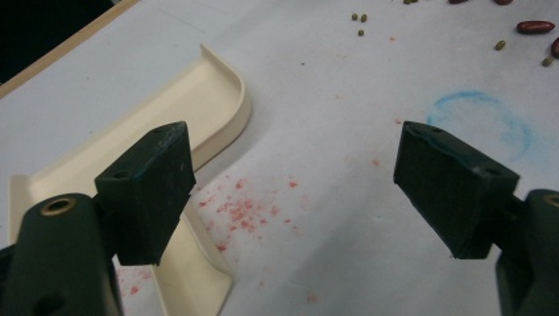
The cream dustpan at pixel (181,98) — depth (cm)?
22.6 cm
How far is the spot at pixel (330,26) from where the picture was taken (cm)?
22.3 cm
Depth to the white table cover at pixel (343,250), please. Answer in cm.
13.4 cm
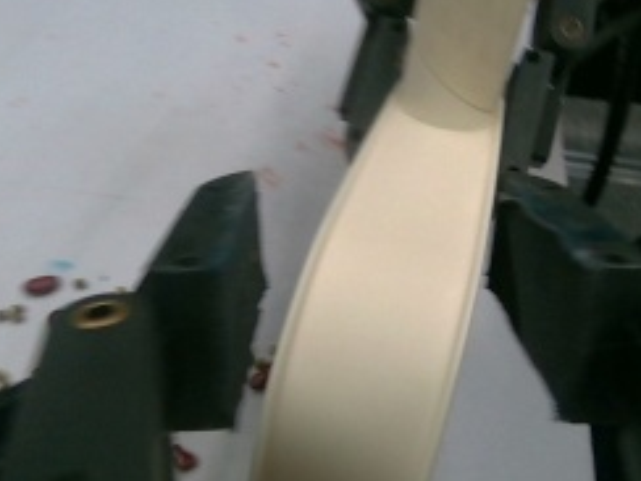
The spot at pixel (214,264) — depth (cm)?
8.2 cm
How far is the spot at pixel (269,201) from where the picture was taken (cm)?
28.5 cm
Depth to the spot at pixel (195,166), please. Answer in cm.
30.3 cm
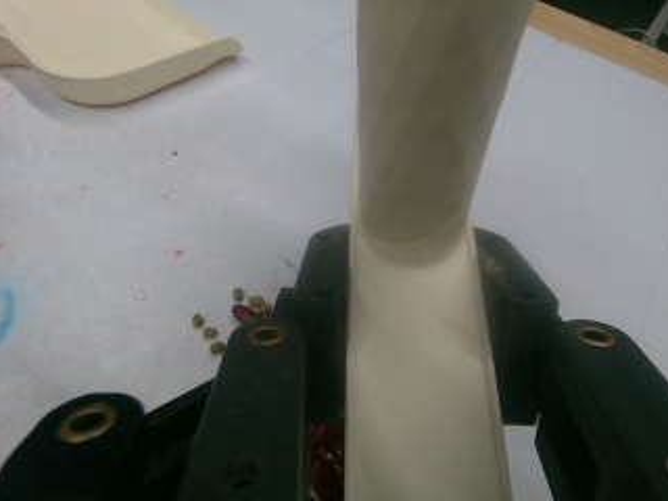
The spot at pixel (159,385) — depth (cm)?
16.5 cm
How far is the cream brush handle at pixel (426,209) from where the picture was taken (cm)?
8.9 cm
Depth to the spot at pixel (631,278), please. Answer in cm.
20.4 cm
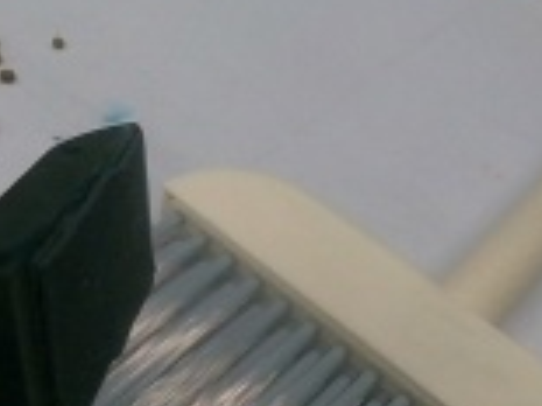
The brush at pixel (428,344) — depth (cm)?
20.1 cm
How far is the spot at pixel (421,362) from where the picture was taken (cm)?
19.7 cm
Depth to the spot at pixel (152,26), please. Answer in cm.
30.7 cm
